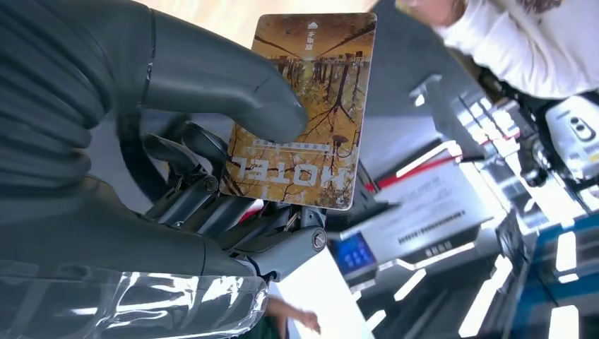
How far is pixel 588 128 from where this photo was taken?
4.763 ft

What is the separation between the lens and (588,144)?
1.457 m

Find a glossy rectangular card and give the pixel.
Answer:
(327,106)

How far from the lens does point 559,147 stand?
1.513 meters

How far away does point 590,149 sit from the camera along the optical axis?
4.775ft

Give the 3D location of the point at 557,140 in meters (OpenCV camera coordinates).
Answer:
(1.303, -0.165, 1.514)

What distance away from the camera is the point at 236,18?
0.388 meters

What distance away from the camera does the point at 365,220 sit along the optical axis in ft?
3.885

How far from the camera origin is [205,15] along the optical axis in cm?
36.3

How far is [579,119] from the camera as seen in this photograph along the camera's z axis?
146.5 cm
